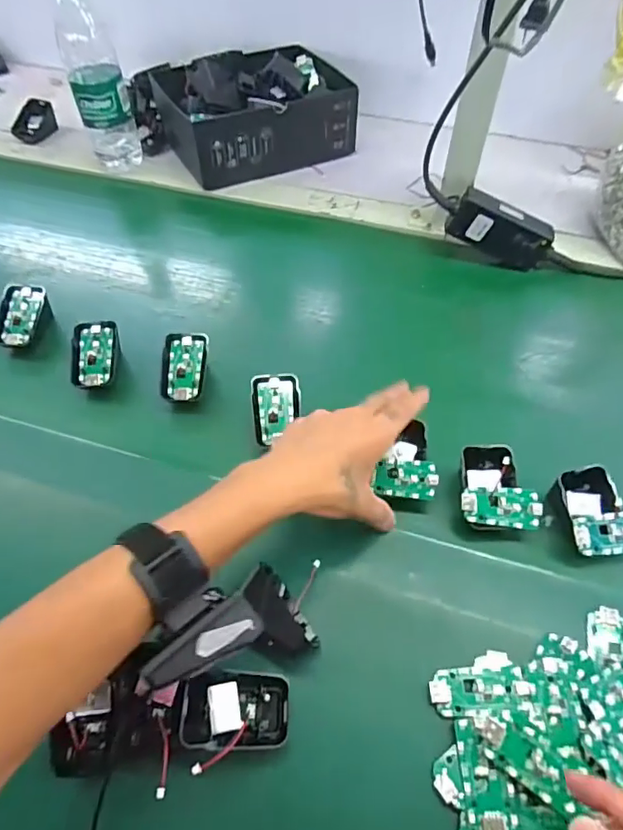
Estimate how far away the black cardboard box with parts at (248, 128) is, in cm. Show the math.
Endpoints: (165, 135), (357, 86)
Physical size ≈ 28.3 cm
Size in pixels = √((357 - 165)² + (135 - 86)²) = 198 px
Focal length ≈ 520 px
Distance = focal length · physical size / size in pixels = 520 · 28.3 / 198 = 74.3 cm
